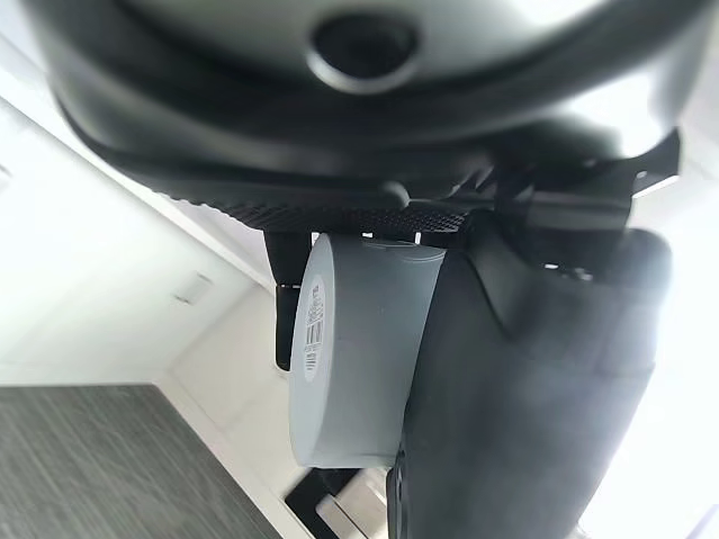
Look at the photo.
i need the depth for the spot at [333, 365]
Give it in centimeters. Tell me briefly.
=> The spot at [333, 365] sits 8.1 centimeters from the camera.
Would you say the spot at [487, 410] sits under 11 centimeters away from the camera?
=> Yes.
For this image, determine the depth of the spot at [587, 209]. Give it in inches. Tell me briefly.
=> The camera is separated from the spot at [587, 209] by 2.2 inches.
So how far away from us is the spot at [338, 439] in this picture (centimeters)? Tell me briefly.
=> The spot at [338, 439] appears at a camera distance of 8.3 centimeters.
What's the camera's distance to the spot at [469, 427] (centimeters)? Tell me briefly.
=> The spot at [469, 427] lies at roughly 6.6 centimeters from the camera.
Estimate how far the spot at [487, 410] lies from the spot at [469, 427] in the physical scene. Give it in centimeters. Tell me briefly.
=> Going straight from the spot at [469, 427] to the spot at [487, 410] covers 0.6 centimeters.
